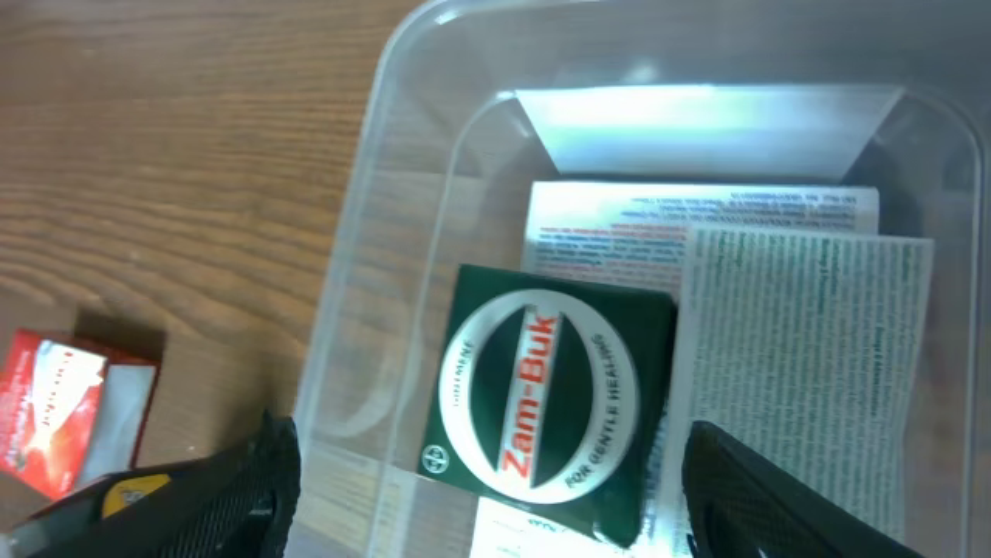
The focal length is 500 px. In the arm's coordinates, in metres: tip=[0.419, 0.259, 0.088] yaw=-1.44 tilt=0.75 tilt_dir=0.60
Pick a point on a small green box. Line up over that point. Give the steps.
Small green box: at (555, 361)
Spot straight below the gripper: (548, 444)
Error right in the image ≈ 0.002 m
Error up in the image ≈ 0.020 m
Image right, in the arm's axes = (cos(yaw), sin(yaw)) = (cos(-1.44), sin(-1.44)) = (0.130, -0.991)
Image up, in the arm's axes = (-sin(yaw), cos(yaw)) = (0.991, 0.130)
Move = error right · image right + error up · image up = 0.002 · (0.130, -0.991) + 0.020 · (0.991, 0.130) = (0.020, 0.001) m
Goal = tip + move = (0.419, 0.259) + (0.020, 0.001) = (0.439, 0.260) m
Distance to move = √(0.020² + 0.001²) = 0.02002 m
Lined up before the move (within 0.02 m)? 0.02002 ≥ 0.02, so no
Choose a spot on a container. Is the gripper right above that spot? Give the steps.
Container: at (452, 160)
Spot straight below the gripper: (548, 444)
Error right in the image ≈ -0.022 m
Error up in the image ≈ 0.076 m
Image right, in the arm's axes = (cos(yaw), sin(yaw)) = (cos(-1.44), sin(-1.44)) = (0.130, -0.991)
Image up, in the arm's axes = (-sin(yaw), cos(yaw)) = (0.991, 0.130)
Move = error right · image right + error up · image up = -0.022 · (0.130, -0.991) + 0.076 · (0.991, 0.130) = (0.072, 0.032) m
Goal = tip + move = (0.419, 0.259) + (0.072, 0.032) = (0.491, 0.291) m
Distance to move = √(0.072² + 0.032²) = 0.079 m
Lined up (within 0.02 m)? 0.079 ≥ 0.02, so no
